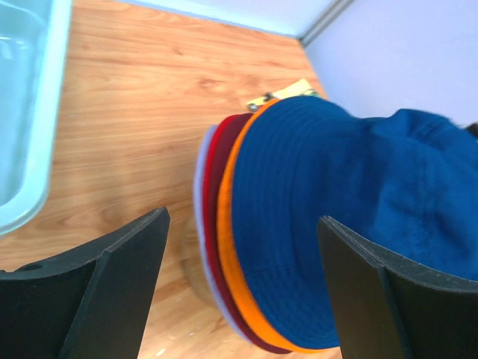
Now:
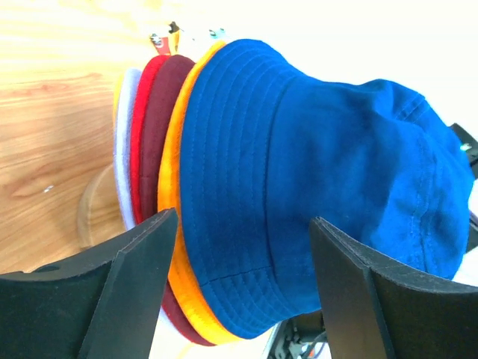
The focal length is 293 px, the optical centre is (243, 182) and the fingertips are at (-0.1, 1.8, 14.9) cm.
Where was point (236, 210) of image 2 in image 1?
[269, 215]
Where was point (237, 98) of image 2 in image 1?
[278, 135]
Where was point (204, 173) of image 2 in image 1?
[248, 189]
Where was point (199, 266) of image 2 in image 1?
[243, 260]
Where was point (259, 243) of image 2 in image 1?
[287, 242]
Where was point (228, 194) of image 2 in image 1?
[265, 203]
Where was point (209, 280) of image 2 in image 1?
[251, 271]
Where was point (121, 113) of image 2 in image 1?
[201, 152]
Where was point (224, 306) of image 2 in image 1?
[265, 299]
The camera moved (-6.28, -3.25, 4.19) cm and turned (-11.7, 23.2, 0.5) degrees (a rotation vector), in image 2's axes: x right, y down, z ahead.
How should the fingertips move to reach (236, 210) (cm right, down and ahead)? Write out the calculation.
Same point in image 1: (269, 215)
Lens distortion: small
Corrected for the turn = (269, 215) rotated by (11.7, -23.2, -0.5) degrees = (147, 155)
Parallax in x = 147 - 236 = -89 px
Pixels from centre = 147 - 243 = -96 px
Depth = (focal length * move right - pixels from centre * move ahead) / parallax = (293 * (-6.28) - (-96) * 4.19) / (-89) = (-1840.04 - (-402.24)) / (-89) = -1437.8 / (-89) = 16.2 cm
Right of the camera = (x - centre x) * depth / focal length = (236 - 243) * 16.2 / 293 = -0.4 cm
Down from the camera = (y - centre y) * depth / focal length = (210 - 182) * 16.2 / 293 = 1.5 cm
Offset = (right, down, depth) - fingertips = (-0.4, 1.5, 16.2) - (-0.1, 1.8, 14.9) = (-0.3, -0.3, 1.3) cm
Between the fingers? maybe
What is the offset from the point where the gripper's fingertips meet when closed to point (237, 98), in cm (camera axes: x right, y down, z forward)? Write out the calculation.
Same point in image 1: (278, 135)
Lens distortion: small
Corrected for the turn = (278, 135) rotated by (11.7, -23.2, -0.5) degrees = (154, 67)
Parallax in x = 154 - 237 = -83 px
Pixels from centre = 154 - 243 = -89 px
Depth = (focal length * move right - pixels from centre * move ahead) / parallax = (293 * (-6.28) - (-89) * 4.19) / (-83) = (-1840.04 - (-372.91)) / (-83) = -1467.13 / (-83) = 17.7 cm
Right of the camera = (x - centre x) * depth / focal length = (237 - 243) * 17.7 / 293 = -0.4 cm
Down from the camera = (y - centre y) * depth / focal length = (98 - 182) * 17.7 / 293 = -5.1 cm
Offset = (right, down, depth) - fingertips = (-0.4, -5.1, 17.7) - (-0.1, 1.8, 14.9) = (-0.3, -6.9, 2.8) cm
Between the fingers? no
